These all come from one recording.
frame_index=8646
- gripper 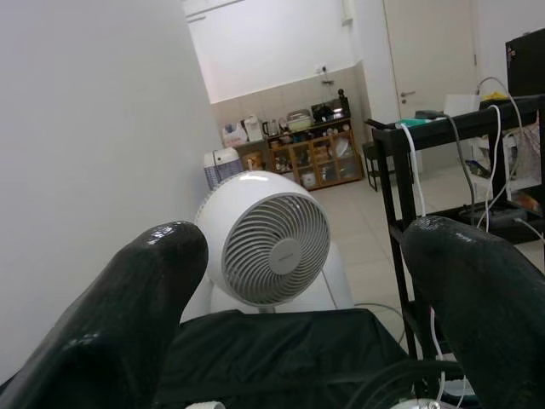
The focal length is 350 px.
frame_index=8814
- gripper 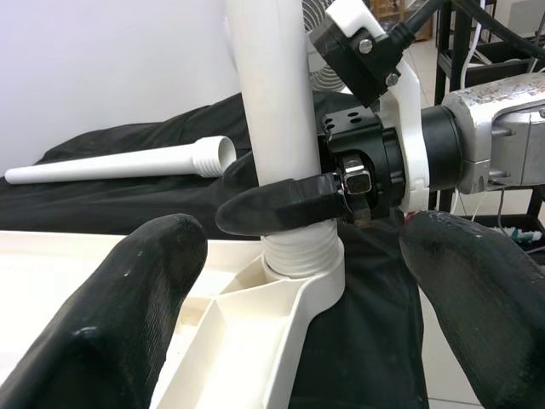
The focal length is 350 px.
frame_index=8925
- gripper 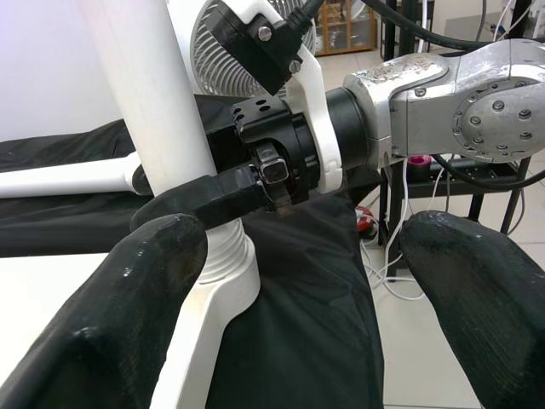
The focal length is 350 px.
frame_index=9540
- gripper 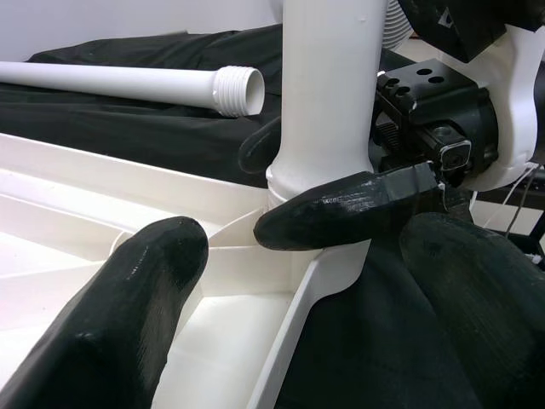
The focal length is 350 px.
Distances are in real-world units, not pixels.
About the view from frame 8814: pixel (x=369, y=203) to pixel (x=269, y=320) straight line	0.100 m
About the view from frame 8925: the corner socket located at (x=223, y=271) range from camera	0.213 m
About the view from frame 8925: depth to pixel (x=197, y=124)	0.173 m
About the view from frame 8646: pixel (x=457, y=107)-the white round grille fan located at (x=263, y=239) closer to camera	the white round grille fan located at (x=263, y=239)
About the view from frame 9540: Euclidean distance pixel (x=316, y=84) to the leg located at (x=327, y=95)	0.006 m
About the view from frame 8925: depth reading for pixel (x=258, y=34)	0.137 m
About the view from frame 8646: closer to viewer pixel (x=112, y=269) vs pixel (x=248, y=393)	pixel (x=112, y=269)
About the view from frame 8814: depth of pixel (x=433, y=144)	0.180 m
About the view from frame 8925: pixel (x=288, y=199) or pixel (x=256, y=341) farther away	pixel (x=256, y=341)
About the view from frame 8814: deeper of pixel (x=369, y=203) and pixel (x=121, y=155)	pixel (x=121, y=155)
